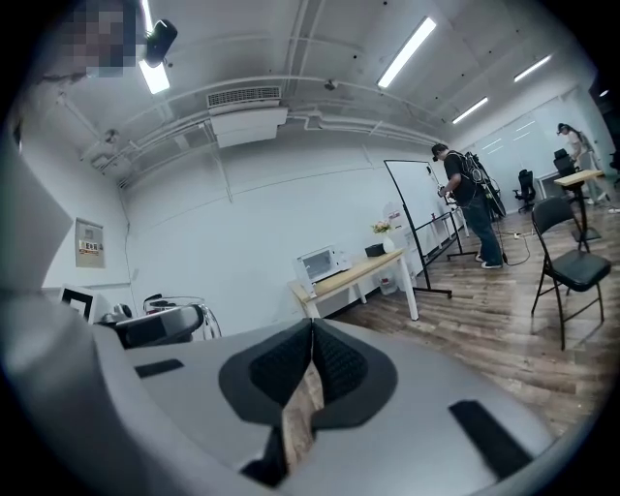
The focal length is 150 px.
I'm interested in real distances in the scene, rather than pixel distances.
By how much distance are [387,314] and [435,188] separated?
1.915m

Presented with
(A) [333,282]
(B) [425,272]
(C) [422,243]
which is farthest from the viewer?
(C) [422,243]

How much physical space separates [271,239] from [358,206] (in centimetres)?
151.7

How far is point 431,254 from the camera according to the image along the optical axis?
2.664 m

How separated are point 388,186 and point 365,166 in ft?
2.029

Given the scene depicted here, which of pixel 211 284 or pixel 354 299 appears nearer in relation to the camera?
pixel 211 284

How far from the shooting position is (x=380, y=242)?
2367mm

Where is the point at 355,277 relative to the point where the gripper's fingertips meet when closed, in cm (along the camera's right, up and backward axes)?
(32.9, -16.7, -92.2)

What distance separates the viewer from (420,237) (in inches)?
102.46

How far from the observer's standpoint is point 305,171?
2.198 metres

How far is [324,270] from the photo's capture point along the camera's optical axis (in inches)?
51.28

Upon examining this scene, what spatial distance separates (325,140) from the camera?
2401mm

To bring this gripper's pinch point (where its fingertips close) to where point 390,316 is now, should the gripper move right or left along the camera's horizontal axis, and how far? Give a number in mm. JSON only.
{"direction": "right", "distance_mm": 938}

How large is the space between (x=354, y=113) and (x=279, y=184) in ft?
6.445

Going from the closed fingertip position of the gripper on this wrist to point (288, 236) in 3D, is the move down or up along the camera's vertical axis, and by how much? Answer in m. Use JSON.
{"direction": "up", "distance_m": 0.200}

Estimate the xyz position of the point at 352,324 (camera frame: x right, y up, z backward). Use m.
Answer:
(0.516, -0.959, -1.673)

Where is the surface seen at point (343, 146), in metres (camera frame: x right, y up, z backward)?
(0.632, 1.954, -2.478)

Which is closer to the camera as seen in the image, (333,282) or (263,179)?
(333,282)

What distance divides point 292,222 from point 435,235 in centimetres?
320.6

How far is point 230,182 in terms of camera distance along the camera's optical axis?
187.3cm

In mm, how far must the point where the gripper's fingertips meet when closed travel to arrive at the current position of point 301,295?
941

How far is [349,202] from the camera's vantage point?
7.602 feet

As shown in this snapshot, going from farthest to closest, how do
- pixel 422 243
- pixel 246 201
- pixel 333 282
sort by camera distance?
pixel 422 243 → pixel 246 201 → pixel 333 282

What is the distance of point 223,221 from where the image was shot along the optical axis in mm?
1797

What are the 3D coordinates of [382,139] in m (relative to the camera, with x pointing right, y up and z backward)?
(1.708, 2.600, -2.831)

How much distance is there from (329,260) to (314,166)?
1.750 metres

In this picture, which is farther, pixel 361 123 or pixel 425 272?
pixel 361 123
